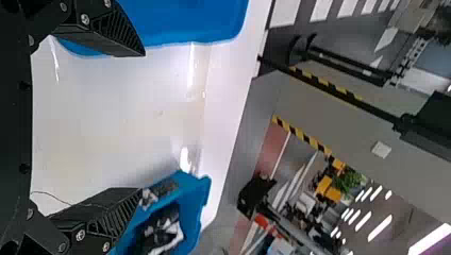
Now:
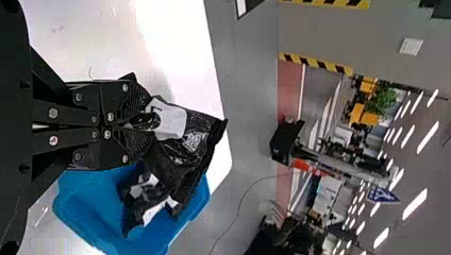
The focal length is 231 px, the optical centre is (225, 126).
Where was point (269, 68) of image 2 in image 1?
[261, 126]
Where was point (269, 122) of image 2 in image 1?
[246, 172]
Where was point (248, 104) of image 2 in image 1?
[233, 152]
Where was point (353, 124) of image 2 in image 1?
[318, 195]
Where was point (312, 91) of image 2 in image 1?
[290, 154]
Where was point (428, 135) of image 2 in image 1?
[380, 226]
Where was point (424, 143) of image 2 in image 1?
[376, 233]
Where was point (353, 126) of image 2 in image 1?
[317, 197]
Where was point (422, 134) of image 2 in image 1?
[376, 223]
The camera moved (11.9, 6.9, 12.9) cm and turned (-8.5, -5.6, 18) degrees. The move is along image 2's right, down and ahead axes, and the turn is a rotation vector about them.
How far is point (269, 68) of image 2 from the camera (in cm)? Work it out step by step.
Match in image 1: (261, 126)
Lens distortion: small
With the camera's turn undone = (261, 126) rotated by (8.5, 5.6, -18) degrees = (278, 76)
Disparity in x = 278 − 269 = 9 px, too small to triangulate
Depth by eye ≈ 256.9 cm
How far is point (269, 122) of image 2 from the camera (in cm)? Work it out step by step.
Match in image 1: (246, 172)
Lens distortion: small
With the camera's turn undone = (246, 172) rotated by (8.5, 5.6, -18) degrees = (276, 126)
Disparity in x = 276 − 269 = 7 px, too small to triangulate
Depth by eye ≈ 310.6 cm
